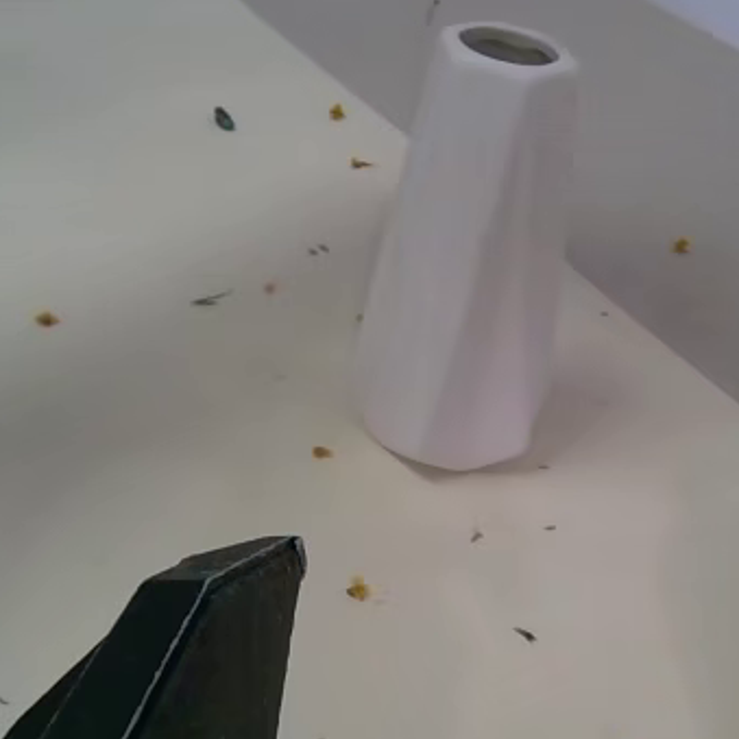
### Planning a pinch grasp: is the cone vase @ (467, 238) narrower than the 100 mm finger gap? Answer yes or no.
yes

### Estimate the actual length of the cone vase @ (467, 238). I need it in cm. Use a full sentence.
Along its longest axis, the cone vase @ (467, 238) measures 14.9 cm.

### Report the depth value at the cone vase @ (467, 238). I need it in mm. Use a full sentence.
The cone vase @ (467, 238) has a depth from the camera of 271 mm.

